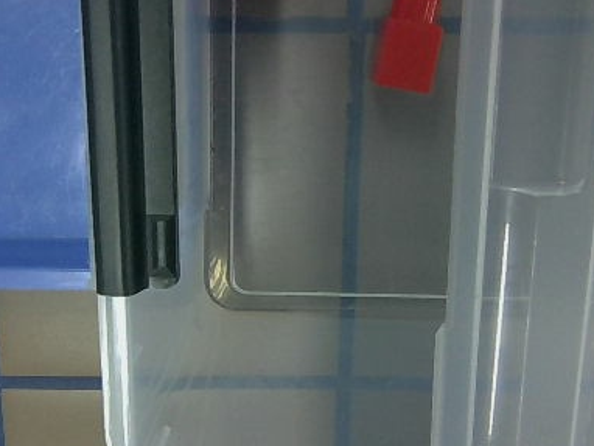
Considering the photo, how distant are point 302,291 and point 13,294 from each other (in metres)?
0.194

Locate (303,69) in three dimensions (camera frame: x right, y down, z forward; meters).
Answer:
(0.004, -0.095, 0.445)

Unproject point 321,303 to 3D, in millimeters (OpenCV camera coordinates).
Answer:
(16, 54, 487)

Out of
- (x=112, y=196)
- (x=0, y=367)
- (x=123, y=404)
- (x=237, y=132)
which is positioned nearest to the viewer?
(x=112, y=196)

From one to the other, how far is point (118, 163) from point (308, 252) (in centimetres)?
22.4

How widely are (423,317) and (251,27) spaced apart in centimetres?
22.2

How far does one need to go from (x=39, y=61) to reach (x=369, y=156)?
0.697 ft

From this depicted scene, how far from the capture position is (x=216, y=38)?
437 millimetres

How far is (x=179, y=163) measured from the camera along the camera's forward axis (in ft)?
0.944

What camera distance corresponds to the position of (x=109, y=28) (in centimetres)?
25.2

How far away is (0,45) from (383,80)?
23.3 cm

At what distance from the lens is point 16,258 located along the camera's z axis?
1.513ft

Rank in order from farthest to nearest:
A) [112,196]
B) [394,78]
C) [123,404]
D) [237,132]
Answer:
[237,132] → [394,78] → [123,404] → [112,196]

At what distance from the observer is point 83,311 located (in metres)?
0.491

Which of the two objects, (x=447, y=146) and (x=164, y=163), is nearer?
(x=164, y=163)

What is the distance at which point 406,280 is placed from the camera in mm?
485

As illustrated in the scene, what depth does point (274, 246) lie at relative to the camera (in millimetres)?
475

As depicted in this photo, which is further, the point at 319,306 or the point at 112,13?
the point at 319,306

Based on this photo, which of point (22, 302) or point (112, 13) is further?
point (22, 302)

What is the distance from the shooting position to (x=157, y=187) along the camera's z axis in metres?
0.283

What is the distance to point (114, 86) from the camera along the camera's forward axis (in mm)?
258

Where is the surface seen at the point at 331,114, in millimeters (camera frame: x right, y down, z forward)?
(22, -68, 453)

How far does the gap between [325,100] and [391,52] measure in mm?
59
